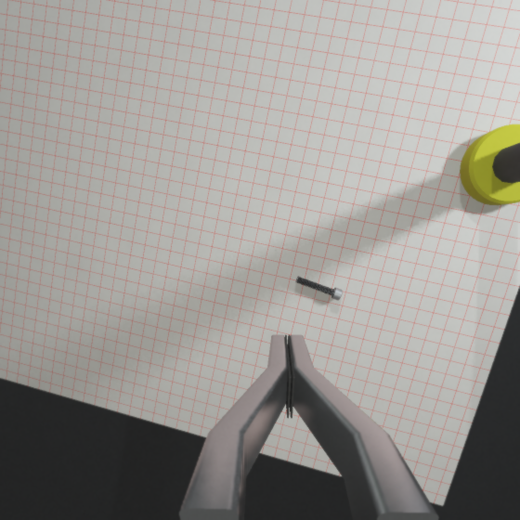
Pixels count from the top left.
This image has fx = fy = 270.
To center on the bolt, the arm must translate right.
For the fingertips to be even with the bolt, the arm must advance 21 cm.
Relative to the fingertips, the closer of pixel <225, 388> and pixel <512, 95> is pixel <225, 388>.
